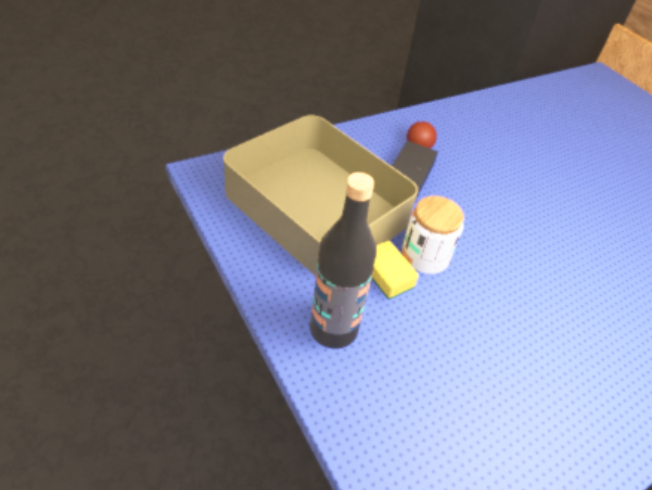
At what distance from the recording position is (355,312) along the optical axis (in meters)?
0.75

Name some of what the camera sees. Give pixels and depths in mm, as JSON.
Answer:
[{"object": "jar", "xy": [432, 234], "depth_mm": 850}, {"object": "sponge", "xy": [392, 271], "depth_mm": 872}, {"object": "bottle", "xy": [344, 270], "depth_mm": 671}, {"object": "bin", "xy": [311, 185], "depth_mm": 1042}]

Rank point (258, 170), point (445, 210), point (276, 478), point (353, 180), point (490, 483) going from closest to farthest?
1. point (353, 180)
2. point (490, 483)
3. point (445, 210)
4. point (258, 170)
5. point (276, 478)

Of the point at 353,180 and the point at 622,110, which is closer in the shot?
the point at 353,180

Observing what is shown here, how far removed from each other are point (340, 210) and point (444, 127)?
0.40 m

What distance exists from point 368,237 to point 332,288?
0.09 meters

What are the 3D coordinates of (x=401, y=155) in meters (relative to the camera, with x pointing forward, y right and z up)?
(1.077, 0.155, 0.184)

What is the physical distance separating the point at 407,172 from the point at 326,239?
42.1 cm

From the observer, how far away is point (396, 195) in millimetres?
1001

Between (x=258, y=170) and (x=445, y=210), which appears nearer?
(x=445, y=210)

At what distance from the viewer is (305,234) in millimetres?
854

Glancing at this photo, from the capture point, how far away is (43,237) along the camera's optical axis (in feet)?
5.64

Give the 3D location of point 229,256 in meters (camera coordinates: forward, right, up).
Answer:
(0.910, -0.158, -0.018)

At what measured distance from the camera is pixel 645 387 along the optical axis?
2.636ft

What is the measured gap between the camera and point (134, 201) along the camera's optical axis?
1853mm

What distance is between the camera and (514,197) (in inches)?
42.52

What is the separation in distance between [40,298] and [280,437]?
783 mm

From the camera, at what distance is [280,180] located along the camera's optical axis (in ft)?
3.42
